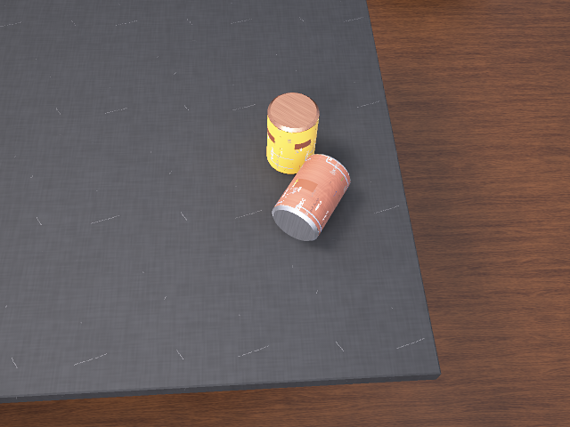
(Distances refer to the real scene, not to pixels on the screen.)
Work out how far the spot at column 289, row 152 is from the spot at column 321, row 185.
7.9 cm
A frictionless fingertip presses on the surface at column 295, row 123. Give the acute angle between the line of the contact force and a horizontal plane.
89°
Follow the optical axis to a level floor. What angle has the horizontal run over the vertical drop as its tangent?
31°
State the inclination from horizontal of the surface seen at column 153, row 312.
0°
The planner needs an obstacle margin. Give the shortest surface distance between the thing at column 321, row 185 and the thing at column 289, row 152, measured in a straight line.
0.6 cm
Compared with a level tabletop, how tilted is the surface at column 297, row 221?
90°
